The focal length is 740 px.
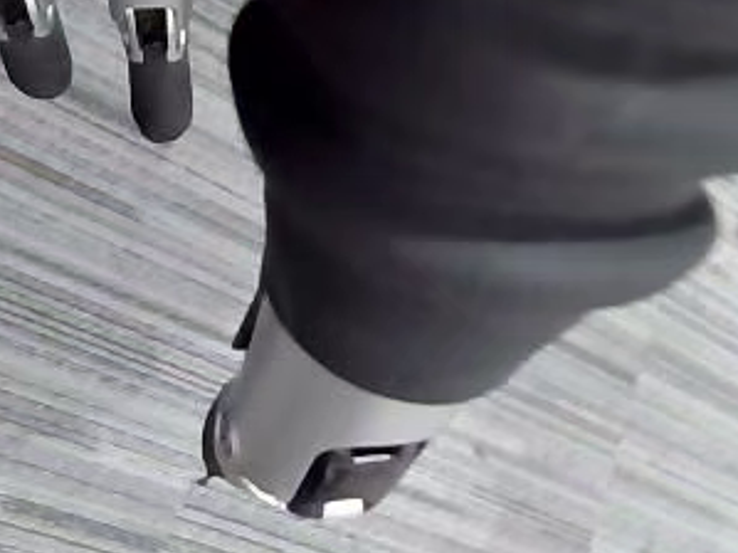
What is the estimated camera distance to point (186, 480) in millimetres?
632

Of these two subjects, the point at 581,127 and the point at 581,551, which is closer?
the point at 581,127

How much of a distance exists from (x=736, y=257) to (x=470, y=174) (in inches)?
38.15

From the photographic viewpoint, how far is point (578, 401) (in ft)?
2.811

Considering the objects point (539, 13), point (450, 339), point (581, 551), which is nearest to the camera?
point (539, 13)

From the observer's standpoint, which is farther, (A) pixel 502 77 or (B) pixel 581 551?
(B) pixel 581 551

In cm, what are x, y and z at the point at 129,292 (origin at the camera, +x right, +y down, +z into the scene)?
(-19.7, 1.4, 59.3)

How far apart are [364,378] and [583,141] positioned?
2.11 inches

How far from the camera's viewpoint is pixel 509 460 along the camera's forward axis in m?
0.816

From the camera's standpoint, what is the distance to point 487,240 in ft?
0.272

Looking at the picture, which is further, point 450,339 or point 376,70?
point 450,339

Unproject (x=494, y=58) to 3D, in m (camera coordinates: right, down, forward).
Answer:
(0.011, -0.020, 0.069)

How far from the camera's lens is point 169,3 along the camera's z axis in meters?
0.159

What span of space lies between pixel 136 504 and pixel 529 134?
2.001ft

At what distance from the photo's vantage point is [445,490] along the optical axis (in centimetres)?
77.8

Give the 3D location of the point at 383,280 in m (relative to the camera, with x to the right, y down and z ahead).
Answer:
(0.002, 0.000, 0.093)

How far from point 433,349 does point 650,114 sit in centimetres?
4.3

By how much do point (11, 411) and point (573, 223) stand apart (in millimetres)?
571

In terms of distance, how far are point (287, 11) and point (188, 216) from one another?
55.6cm

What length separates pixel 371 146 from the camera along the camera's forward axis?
79mm

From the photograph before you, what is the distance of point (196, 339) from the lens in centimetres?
62.7

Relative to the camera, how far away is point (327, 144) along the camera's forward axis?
8.1 centimetres

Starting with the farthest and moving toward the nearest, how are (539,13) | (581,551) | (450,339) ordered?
(581,551)
(450,339)
(539,13)
